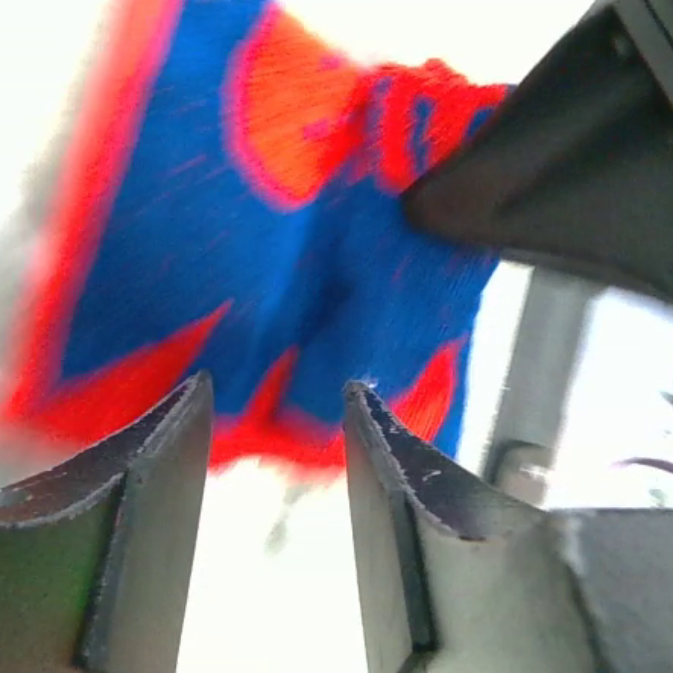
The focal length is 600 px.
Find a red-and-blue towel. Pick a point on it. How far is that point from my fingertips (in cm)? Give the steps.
Where the fingertips would meet: at (278, 393), depth ≈ 14.9 cm
Red-and-blue towel: at (231, 239), depth ≈ 15.8 cm
Forward = object depth - fingertip depth = 15.8 - 14.9 = 0.9 cm
Right of the fingertips ≈ -1.3 cm
Down from the fingertips ≈ -4.0 cm
Total distance = √(forward² + right² + down²) = √(0.9² + (-1.3)² + (-4.0)²) = 4.3 cm
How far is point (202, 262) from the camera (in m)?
0.154
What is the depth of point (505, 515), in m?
0.070
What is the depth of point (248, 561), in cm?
19.9
